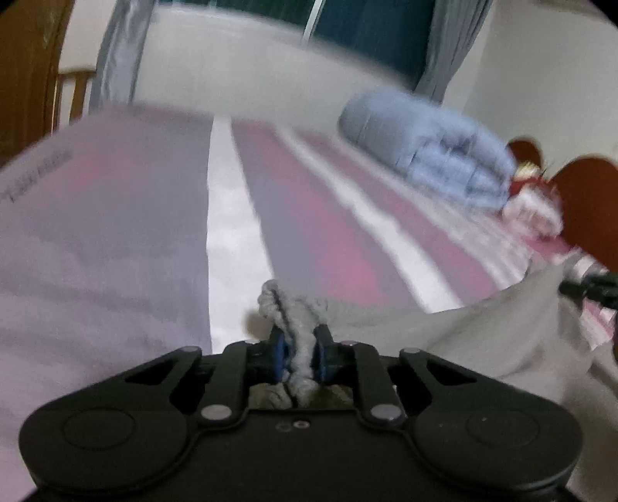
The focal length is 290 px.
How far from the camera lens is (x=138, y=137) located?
39.6cm

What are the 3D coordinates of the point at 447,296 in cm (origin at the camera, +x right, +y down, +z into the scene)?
(13.9, 3.3, 24.8)

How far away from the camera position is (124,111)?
1.872ft

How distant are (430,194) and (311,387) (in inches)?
26.83

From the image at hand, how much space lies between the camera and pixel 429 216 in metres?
0.468

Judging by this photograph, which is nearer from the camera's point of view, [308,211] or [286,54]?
[308,211]

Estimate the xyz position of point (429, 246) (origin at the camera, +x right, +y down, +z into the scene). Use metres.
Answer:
(0.165, -0.021, 0.345)

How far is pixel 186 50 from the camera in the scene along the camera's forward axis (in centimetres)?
98.3

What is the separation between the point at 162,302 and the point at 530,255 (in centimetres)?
78.2

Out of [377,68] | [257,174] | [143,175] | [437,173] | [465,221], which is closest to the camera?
[143,175]

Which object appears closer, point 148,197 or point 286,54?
point 148,197

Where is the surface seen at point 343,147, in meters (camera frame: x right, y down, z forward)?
(0.137, -0.372, 0.875)

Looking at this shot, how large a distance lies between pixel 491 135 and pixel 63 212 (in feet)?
3.509

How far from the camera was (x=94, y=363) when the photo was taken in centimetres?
9.9

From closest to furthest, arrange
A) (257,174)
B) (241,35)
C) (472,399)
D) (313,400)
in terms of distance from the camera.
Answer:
(472,399)
(313,400)
(257,174)
(241,35)

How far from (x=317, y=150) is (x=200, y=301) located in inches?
24.64

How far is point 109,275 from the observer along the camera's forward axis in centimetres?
14.6

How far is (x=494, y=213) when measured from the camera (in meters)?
0.866

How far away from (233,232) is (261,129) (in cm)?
67.2

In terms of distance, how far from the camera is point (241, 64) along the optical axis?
112.1cm

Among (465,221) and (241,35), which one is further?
(241,35)

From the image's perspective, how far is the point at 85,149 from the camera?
29.7 cm

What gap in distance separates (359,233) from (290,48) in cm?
134.6
